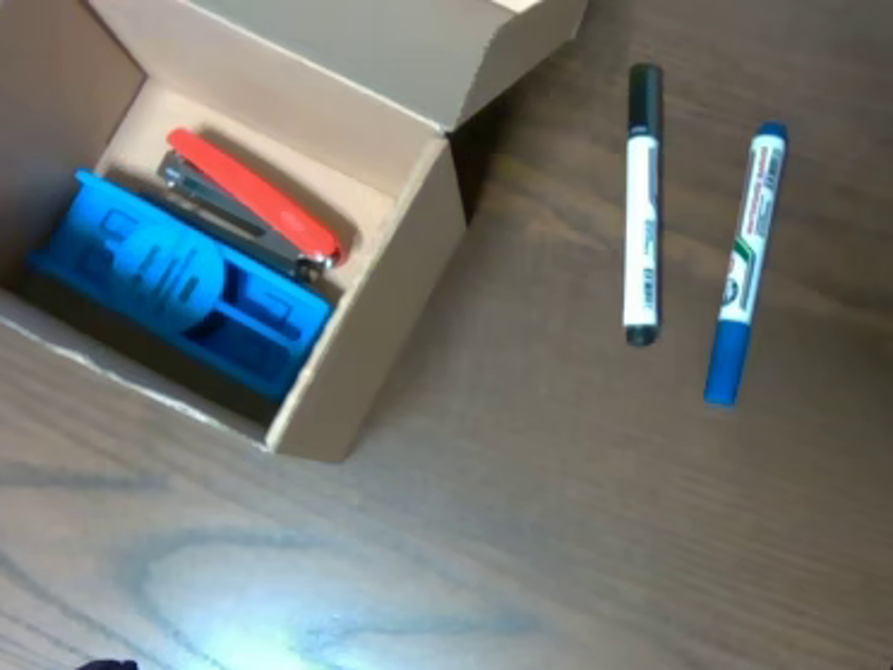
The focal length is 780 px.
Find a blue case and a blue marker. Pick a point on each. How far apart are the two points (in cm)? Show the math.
Blue case: pixel (123, 253), depth ≈ 36.0 cm
Blue marker: pixel (769, 145), depth ≈ 37.1 cm
Gap across the image ≈ 30.8 cm
Depth gap = 37.1 - 36.0 = 1.1 cm
Total distance = sqrt(gap across the image^2 + depth gap^2) = sqrt(30.8^2 + 1.1^2) = 30.8 cm
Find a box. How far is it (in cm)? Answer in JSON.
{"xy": [332, 85], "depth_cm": 29.6}
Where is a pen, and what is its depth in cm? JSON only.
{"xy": [642, 262], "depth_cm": 36.6}
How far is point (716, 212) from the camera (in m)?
0.383
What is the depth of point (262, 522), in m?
0.376
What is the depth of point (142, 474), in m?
0.380
